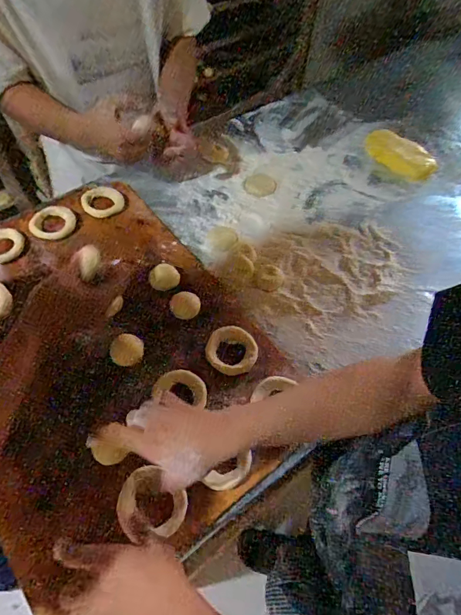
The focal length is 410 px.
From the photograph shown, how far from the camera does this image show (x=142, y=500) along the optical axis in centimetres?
48.6

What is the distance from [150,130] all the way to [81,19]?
0.242 meters

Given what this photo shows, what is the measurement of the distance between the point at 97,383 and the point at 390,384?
1.260 feet

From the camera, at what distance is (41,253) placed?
0.698 m

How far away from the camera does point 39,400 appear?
0.557 m

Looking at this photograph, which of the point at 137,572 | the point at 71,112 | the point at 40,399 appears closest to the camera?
the point at 137,572

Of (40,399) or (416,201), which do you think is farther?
(416,201)

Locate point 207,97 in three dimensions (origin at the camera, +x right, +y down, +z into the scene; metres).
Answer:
(-0.055, -0.510, 0.992)

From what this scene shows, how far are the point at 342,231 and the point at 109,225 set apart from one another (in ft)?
1.379

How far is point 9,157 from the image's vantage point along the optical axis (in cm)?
155.1

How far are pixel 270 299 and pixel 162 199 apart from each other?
301mm

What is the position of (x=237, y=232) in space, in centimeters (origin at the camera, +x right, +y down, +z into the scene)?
(1.3, -13.6, 74.0)

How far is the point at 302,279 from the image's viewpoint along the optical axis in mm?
699

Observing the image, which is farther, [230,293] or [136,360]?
[230,293]

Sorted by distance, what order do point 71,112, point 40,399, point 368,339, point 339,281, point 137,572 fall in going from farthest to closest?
point 71,112 > point 339,281 > point 368,339 > point 40,399 > point 137,572

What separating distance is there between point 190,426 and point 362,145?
706 millimetres

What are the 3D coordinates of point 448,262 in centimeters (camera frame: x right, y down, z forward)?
(39.0, -8.0, 72.8)

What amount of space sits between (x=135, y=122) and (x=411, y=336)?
1.852 feet

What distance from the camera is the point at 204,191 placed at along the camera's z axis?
2.630ft

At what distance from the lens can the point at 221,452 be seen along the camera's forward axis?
44.1cm

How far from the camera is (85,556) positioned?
413mm

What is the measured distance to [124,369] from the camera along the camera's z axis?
0.581 meters
